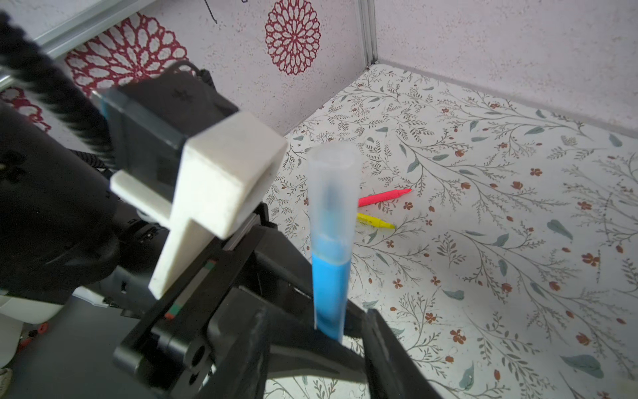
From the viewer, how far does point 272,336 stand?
0.101 m

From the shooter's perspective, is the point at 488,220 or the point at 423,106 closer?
the point at 488,220

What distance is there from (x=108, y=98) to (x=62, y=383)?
67.5cm

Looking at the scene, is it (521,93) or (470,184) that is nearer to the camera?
(470,184)

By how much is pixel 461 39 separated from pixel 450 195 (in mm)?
371

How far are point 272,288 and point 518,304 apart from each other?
13.64 inches

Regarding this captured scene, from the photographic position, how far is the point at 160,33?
0.449 meters

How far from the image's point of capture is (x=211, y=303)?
0.331ft

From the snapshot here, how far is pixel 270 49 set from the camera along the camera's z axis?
1.912 feet

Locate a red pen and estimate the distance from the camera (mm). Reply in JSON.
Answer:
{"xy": [383, 197], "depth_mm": 431}

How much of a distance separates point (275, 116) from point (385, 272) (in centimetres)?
53.1

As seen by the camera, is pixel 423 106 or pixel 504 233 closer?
pixel 504 233

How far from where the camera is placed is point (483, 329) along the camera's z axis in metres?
0.291

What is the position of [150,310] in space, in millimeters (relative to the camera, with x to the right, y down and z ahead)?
(-73, 48, 97)

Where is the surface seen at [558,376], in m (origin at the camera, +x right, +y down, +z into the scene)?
(0.271, 0.193, 0.250)

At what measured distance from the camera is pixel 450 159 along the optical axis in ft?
1.447

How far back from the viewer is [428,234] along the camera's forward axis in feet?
1.235

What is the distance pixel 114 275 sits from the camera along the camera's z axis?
12.3 centimetres

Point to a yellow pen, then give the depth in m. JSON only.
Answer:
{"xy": [374, 222], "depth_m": 0.407}
